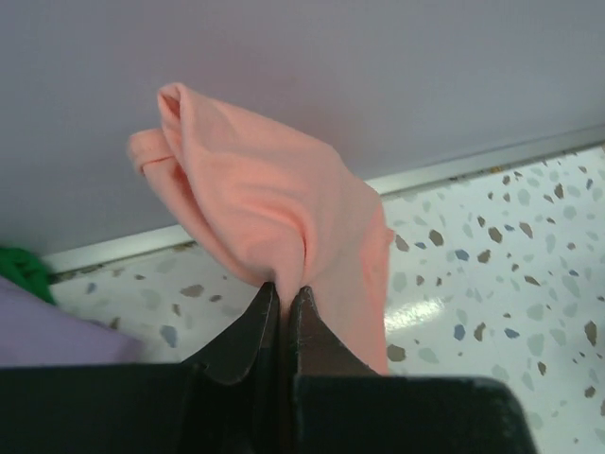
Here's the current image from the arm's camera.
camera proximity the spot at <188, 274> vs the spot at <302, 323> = the spot at <302, 323>
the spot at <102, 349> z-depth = 26.8 cm
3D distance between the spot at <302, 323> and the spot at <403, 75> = 20.9 cm
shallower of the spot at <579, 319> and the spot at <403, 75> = the spot at <403, 75>
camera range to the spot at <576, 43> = 27.6 cm
